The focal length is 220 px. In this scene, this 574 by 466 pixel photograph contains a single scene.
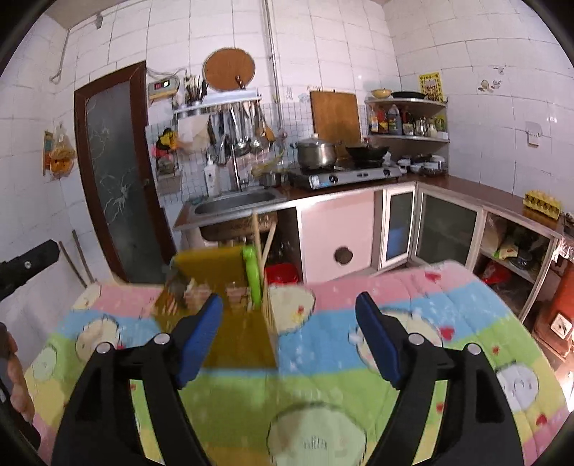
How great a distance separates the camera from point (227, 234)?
112.1 cm

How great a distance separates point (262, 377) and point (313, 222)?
1.01m

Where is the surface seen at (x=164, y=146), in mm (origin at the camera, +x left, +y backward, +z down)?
(731, -1090, -527)

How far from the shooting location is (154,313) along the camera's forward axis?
0.23 m

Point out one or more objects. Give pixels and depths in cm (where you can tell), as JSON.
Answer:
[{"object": "green fork", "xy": [254, 280], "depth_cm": 28.1}, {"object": "quilt", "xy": [395, 312]}, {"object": "yellow caddy", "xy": [230, 315], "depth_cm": 23.1}]

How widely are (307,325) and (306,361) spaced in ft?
0.23

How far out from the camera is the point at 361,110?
1622mm

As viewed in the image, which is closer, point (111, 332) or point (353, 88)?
point (111, 332)

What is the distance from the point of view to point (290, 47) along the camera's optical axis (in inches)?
49.12

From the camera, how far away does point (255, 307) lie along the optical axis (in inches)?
9.82

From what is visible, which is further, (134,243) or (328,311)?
(134,243)

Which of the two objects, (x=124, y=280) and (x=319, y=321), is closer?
(x=319, y=321)

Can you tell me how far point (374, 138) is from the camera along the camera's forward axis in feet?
5.57

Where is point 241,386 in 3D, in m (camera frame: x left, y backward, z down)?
(0.065, -0.253, 0.213)

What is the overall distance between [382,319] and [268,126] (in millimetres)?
1543

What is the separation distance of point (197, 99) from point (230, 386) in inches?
59.81

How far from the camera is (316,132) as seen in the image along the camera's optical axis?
1550 millimetres

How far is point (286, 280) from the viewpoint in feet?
4.34
